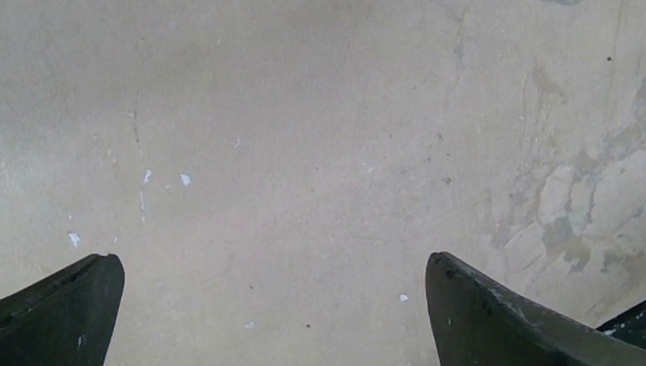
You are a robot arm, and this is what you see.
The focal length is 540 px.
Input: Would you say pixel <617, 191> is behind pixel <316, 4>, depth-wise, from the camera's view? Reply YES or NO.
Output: YES
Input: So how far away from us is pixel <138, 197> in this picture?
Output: 30.8 cm
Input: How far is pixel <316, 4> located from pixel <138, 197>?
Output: 15.4 cm
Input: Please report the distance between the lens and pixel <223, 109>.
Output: 31.2 cm
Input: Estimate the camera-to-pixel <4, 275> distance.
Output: 29.5 cm
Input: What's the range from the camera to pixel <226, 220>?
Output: 32.4 cm
